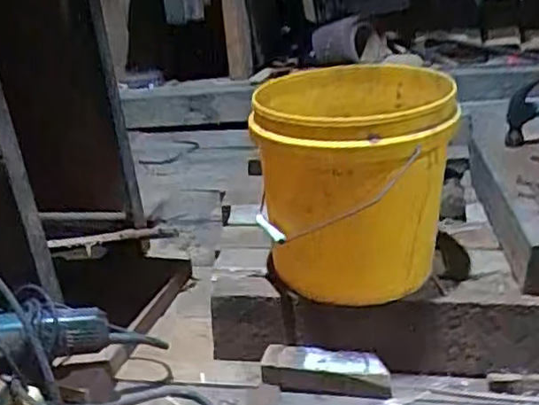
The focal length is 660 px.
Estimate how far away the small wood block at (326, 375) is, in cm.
91.9
